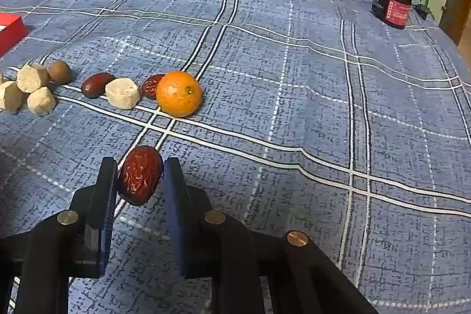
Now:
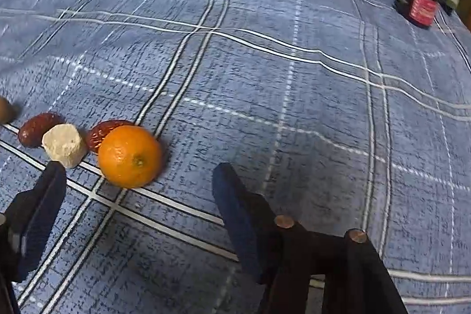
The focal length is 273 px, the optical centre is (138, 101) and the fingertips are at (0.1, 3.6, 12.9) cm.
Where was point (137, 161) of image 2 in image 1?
[188, 91]
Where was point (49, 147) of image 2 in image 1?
[113, 91]
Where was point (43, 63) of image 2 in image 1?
[95, 41]
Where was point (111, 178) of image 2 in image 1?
[167, 105]
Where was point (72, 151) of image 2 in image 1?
[132, 93]
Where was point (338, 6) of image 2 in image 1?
[323, 10]
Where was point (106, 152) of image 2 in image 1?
[163, 87]
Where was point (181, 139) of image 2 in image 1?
[211, 89]
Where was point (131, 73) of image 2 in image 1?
[168, 50]
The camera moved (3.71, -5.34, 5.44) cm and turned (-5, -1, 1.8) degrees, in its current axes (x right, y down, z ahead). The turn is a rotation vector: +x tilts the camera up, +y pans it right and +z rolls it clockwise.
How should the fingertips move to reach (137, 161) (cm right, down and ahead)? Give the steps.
Match in image 1: (188, 91)
Lens distortion: small
With the camera's turn undone = (188, 91) rotated by (5, 1, -1.8) degrees = (193, 65)
Parallax in y = 65 − 161 = -96 px
Pixels from centre = 65 − 101 = -36 px
Depth = (focal length × move down − pixels from centre × move ahead) ÷ parallax = (273 × (-5.34) − (-36) × 5.44) ÷ (-96) = (-1457.82 − (-195.84)) ÷ (-96) = -1261.98 ÷ (-96) = 13.1 cm
Right of the camera = (x − centre x) × depth ÷ focal length = (137 − 138) × 13.1 ÷ 273 = 0.0 cm
Down from the camera = (y − centre y) × depth ÷ focal length = (161 − 101) × 13.1 ÷ 273 = 2.9 cm
From the fingertips = (right, down, depth) − fingertips = (0.0, 2.9, 13.1) − (0.1, 3.6, 12.9) = (-0.1, -0.7, 0.2) cm
Would the fingertips close on that exact spot? yes
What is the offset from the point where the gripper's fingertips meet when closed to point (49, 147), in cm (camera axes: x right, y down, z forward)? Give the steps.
Match in image 1: (113, 91)
Lens distortion: small
With the camera's turn undone = (113, 91) rotated by (5, 1, -1.8) degrees = (117, 68)
Parallax in y = 68 − 147 = -79 px
Pixels from centre = 68 − 101 = -33 px
Depth = (focal length × move down − pixels from centre × move ahead) ÷ parallax = (273 × (-5.34) − (-33) × 5.44) ÷ (-79) = (-1457.82 − (-179.52)) ÷ (-79) = -1278.3 ÷ (-79) = 16.2 cm
Right of the camera ≈ -5.5 cm
Down from the camera ≈ 2.8 cm
From the fingertips = (right, down, depth) − fingertips = (-5.5, 2.8, 16.2) − (0.1, 3.6, 12.9) = (-5.6, -0.8, 3.3) cm
Would the fingertips close on that exact spot? no
